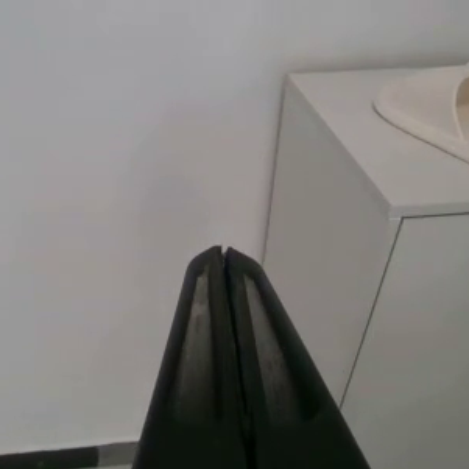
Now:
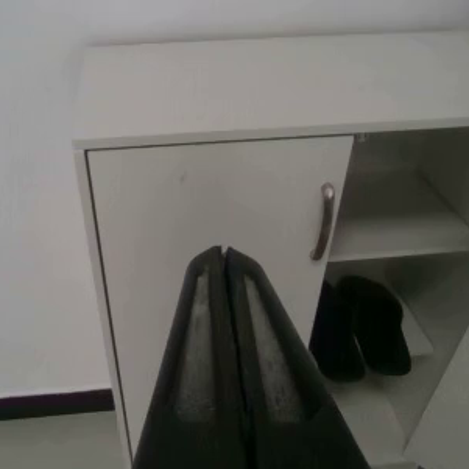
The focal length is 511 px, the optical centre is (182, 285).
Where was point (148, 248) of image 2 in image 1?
[424, 324]
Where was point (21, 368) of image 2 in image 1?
[133, 413]
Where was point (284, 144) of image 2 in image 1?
out of view
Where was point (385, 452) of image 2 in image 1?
out of view
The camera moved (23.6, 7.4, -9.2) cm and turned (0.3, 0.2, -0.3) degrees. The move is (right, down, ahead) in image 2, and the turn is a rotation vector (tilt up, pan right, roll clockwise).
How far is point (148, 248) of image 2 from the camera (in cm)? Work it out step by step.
Match in image 1: (424, 324)
Lens distortion: small
Without the rotation = (424, 324) rotated by (-0.3, -0.2, 0.3) degrees = (422, 328)
Disparity in x = 422 − 148 = 274 px
Pixels from centre = 422 − 182 = 240 px
Depth = (focal length × move right − pixels from centre × move ahead) / disparity = (511 × 23.6 − 240 × (-9.2)) / 274 = (12059.6 − (-2208)) / 274 = 14267.6 / 274 = 52.1 cm
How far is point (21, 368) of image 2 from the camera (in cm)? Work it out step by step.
Match in image 1: (133, 413)
Lens distortion: small
Without the rotation = (133, 413) rotated by (-0.3, -0.2, 0.3) degrees = (130, 416)
Disparity in x = 130 − 21 = 109 px
Pixels from centre = 130 − 182 = -52 px
Depth = (focal length × move right − pixels from centre × move ahead) / disparity = (511 × 23.6 − (-52) × (-9.2)) / 109 = (12059.6 − 478.4) / 109 = 11581.2 / 109 = 106.2 cm
